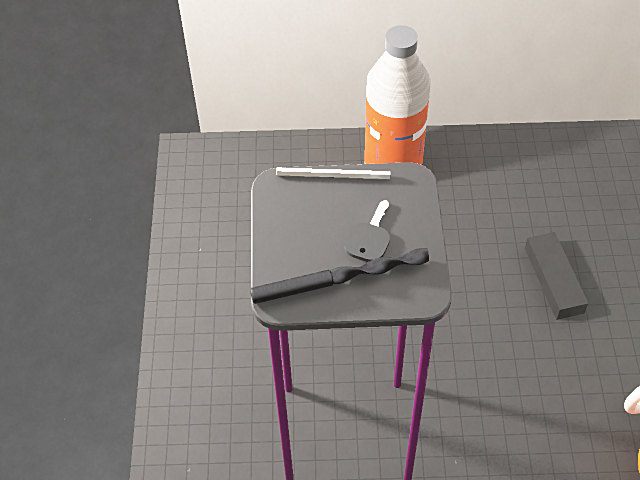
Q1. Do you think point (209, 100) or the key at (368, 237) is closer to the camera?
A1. Looks like the key at (368, 237).

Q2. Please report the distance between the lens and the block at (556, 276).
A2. The depth is 99.3 centimeters.

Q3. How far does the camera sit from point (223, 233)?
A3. Roughly 105.3 centimeters from the viewpoint.

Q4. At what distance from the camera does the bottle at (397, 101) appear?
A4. About 97.0 centimeters.

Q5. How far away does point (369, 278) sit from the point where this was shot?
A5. Roughly 64.6 centimeters from the viewpoint.

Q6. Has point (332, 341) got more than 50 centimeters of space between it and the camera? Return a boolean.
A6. True

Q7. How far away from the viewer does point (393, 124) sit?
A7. About 99.6 centimeters from the camera.

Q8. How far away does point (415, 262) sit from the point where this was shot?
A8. 64.5 centimeters.

